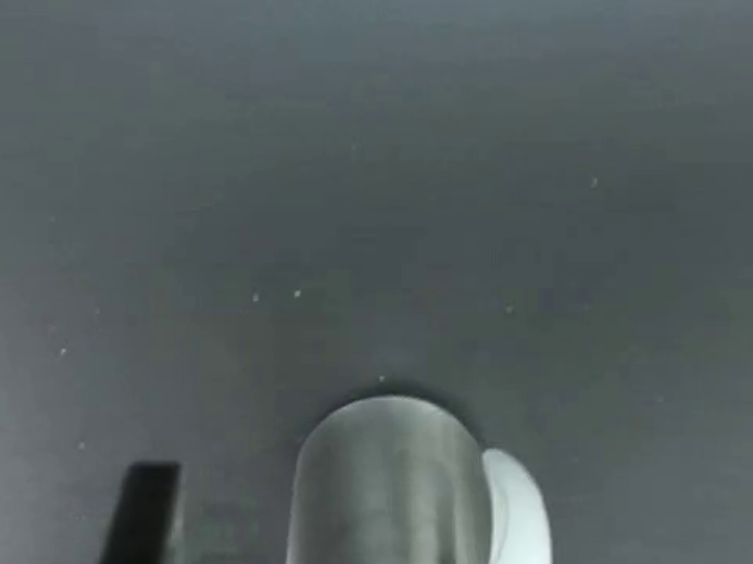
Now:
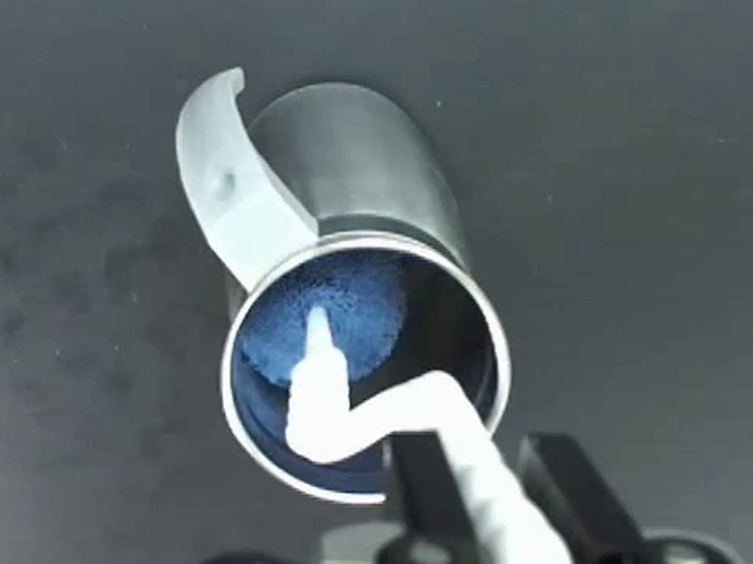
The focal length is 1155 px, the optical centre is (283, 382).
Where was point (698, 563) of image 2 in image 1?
on the gripper
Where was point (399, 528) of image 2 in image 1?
on the gripper
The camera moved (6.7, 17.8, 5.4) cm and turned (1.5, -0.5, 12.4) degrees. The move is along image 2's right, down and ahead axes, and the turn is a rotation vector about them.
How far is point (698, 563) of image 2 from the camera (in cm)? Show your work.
In image 1: it moves with the camera, so can't triangulate
Depth by eye: about 12.8 cm
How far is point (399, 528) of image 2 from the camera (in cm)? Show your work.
In image 1: it moves with the camera, so can't triangulate
Depth by eye: about 14.4 cm
